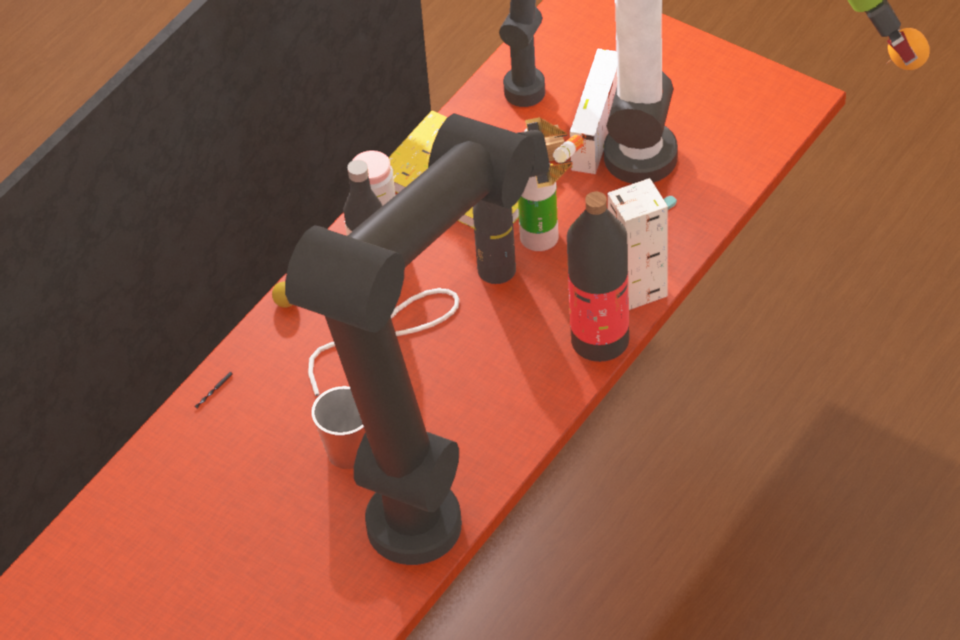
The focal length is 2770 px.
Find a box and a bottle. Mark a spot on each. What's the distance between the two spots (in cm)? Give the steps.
Box: at (595, 112), depth ≈ 434.7 cm
Bottle: at (598, 282), depth ≈ 399.8 cm
Difference across the image ≈ 27.2 cm
Depth difference = 434.7 - 399.8 = 34.9 cm
Straight-line distance = sqrt(difference across the image^2 + depth difference^2) = sqrt(27.2^2 + 34.9^2) = 44.2 cm
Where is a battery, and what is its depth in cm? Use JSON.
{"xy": [568, 148], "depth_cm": 403.3}
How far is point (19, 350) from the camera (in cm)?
436.7
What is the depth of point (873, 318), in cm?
503.9
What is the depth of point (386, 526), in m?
3.918
